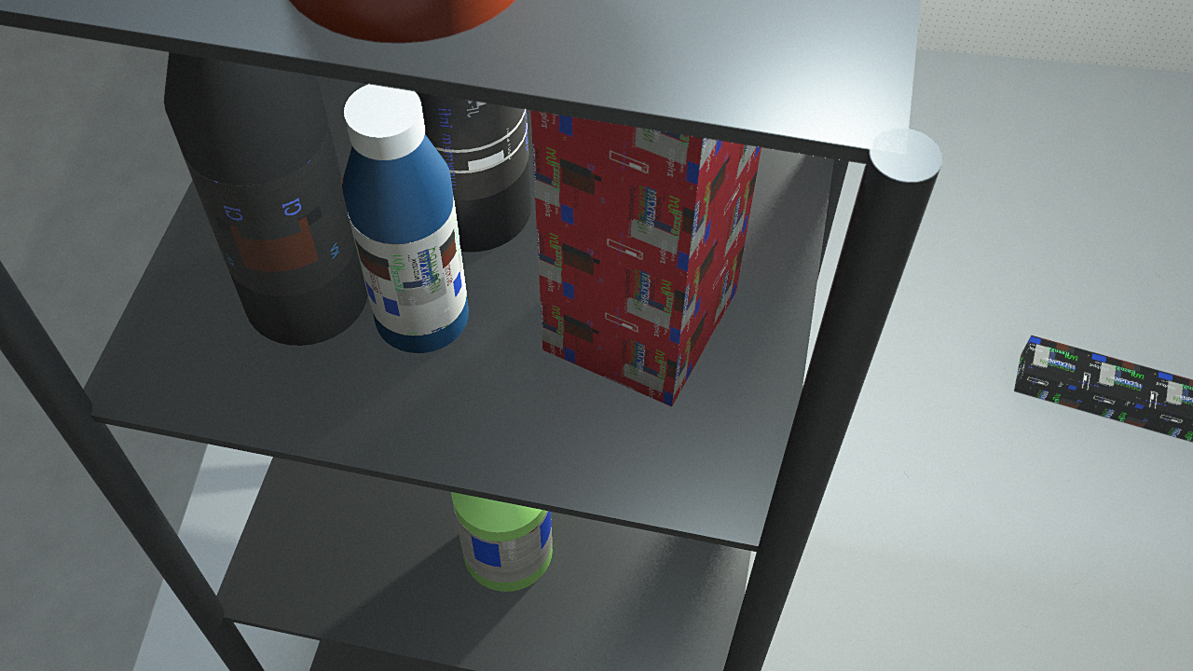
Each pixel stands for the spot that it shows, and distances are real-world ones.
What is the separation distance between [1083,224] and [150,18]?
112.8 centimetres

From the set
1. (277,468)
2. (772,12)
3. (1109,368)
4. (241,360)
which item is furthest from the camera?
(1109,368)

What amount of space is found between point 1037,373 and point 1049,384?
0.02 m

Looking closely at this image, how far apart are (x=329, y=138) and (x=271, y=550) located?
37.3 cm

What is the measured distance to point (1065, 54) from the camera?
140.8cm

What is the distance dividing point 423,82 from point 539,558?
472 millimetres

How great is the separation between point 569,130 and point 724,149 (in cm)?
5.8

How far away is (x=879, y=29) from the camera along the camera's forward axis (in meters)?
0.35

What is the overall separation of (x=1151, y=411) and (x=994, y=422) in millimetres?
138

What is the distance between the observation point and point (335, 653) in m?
1.01

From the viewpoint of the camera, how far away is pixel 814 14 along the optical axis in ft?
1.15

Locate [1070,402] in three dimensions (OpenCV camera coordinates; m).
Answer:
(0.442, 0.062, 1.150)

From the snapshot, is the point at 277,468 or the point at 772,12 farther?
the point at 277,468

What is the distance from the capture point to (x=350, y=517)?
2.652 ft

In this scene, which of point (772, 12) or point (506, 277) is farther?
point (506, 277)

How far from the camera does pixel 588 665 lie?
75.4cm

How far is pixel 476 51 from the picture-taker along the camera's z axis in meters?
0.34

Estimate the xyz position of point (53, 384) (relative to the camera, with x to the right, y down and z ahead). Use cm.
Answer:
(-23.4, 2.1, 53.1)

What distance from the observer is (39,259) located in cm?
223.7

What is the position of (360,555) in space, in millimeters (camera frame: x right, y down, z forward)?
(-152, 142, 793)

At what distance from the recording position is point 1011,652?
40.32 inches

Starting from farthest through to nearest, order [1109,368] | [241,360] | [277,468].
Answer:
[1109,368] → [277,468] → [241,360]

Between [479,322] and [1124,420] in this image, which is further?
[1124,420]
